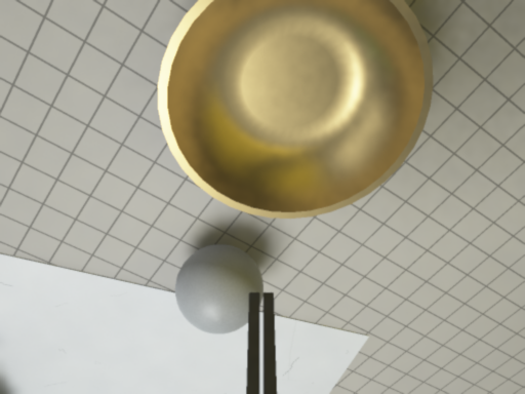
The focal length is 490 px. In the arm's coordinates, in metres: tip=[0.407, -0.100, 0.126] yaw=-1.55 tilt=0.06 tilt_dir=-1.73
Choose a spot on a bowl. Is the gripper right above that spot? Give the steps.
Bowl: at (294, 100)
Where the gripper would land: (251, 197)
Offset right in the picture: about 0.018 m
Offset up in the picture: about 0.034 m
Picture right, in the arm's axes = (cos(yaw), sin(yaw)) = (cos(-1.55), sin(-1.55)) = (0.021, -1.000)
Picture up, in the arm's axes = (-sin(yaw), cos(yaw)) = (1.000, 0.021)
Move = offset right * picture right + offset up * picture up = 0.018 * (0.021, -1.000) + 0.034 * (1.000, 0.021) = (0.034, -0.017) m
Goal = tip + move = (0.407, -0.100) + (0.034, -0.017) = (0.441, -0.117) m
Length of the move = sqrt(0.034^2 + (-0.017)^2) = 0.038 m
Lined up (within 0.02 m)? 0.038 >= 0.02, so no
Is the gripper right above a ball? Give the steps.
Ball: at (217, 288)
Where the gripper would land: (251, 197)
Offset right in the picture: about -0.016 m
Offset up in the picture: about -0.036 m
Picture right, in the arm's axes = (cos(yaw), sin(yaw)) = (cos(-1.55), sin(-1.55)) = (0.021, -1.000)
Picture up, in the arm's axes = (-sin(yaw), cos(yaw)) = (1.000, 0.021)
Move = offset right * picture right + offset up * picture up = -0.016 * (0.021, -1.000) + (-0.036) * (1.000, 0.021) = (-0.036, 0.015) m
Goal = tip + move = (0.407, -0.100) + (-0.036, 0.015) = (0.371, -0.085) m
Length of the move = sqrt((-0.036)^2 + 0.015^2) = 0.039 m
Lined up (within 0.02 m)? 0.039 >= 0.02, so no
